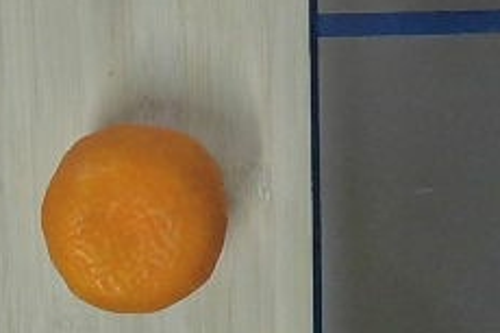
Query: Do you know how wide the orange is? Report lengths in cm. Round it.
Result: 6
